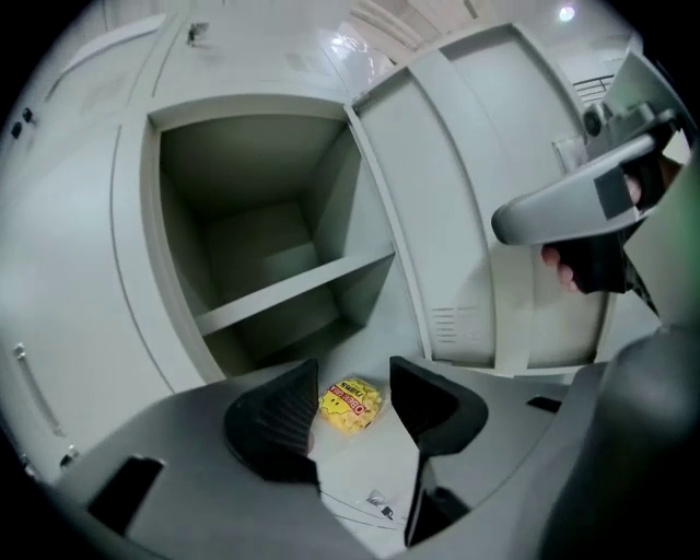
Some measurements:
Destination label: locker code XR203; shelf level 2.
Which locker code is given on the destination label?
The locker code is XR203.
From where this photo was taken, how far away is the locker door at pixel (481, 185)?
Looks like 123 mm.
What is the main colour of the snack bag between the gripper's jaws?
The snack bag is mainly yellow.
Which one is more distant from the lens: the spot at pixel (500, 284) or the spot at pixel (282, 312)?
The more distant is the spot at pixel (282, 312).
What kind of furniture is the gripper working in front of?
It is in front of a pale metal locker or cabinet with an open door.
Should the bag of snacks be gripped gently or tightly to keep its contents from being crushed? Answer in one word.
Gently
